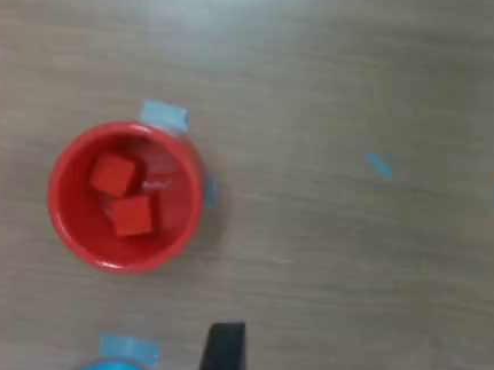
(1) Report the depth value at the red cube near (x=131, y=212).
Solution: Its depth is about 18.9 inches.
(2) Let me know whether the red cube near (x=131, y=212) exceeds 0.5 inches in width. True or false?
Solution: true
